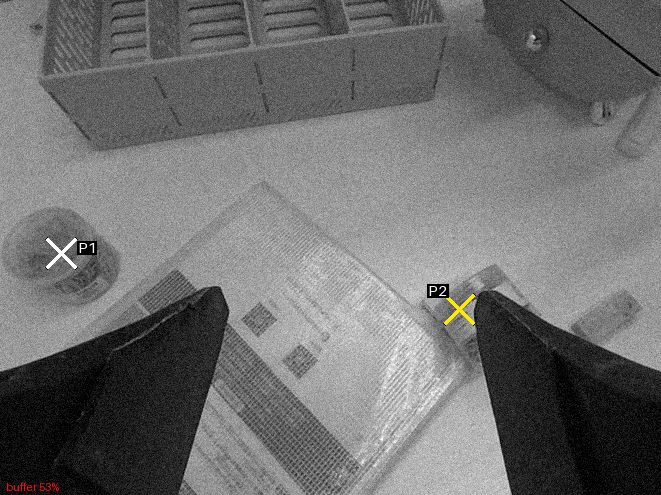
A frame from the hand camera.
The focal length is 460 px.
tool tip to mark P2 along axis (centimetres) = 9
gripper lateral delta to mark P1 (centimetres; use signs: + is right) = -21
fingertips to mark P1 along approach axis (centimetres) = 12
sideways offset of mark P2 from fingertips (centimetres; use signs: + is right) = 7
